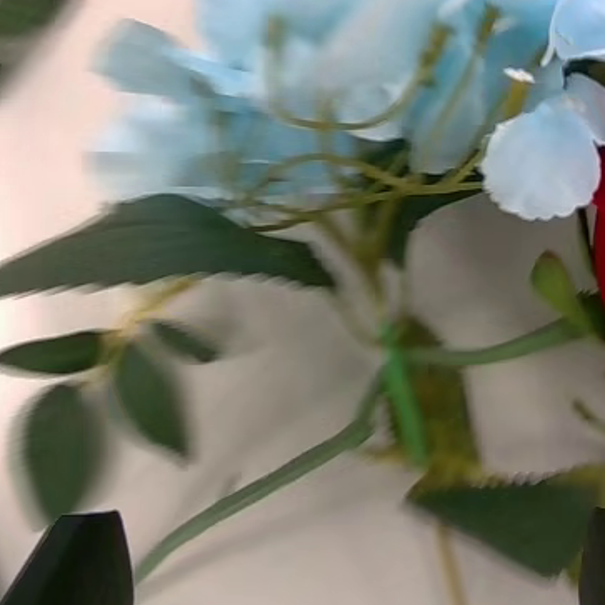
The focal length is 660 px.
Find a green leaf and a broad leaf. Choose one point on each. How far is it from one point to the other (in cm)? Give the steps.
Green leaf: at (60, 447), depth ≈ 28.0 cm
Broad leaf: at (80, 350), depth ≈ 28.4 cm
Offset across the image ≈ 4.2 cm
Depth offset = 28.4 − 28.0 = 0.4 cm
Straight-line distance = √(offset across the image² + depth offset²) = √(4.2² + 0.4²) = 4.2 cm
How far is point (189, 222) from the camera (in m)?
0.175
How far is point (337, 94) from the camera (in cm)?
14.1
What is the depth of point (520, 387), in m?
0.204
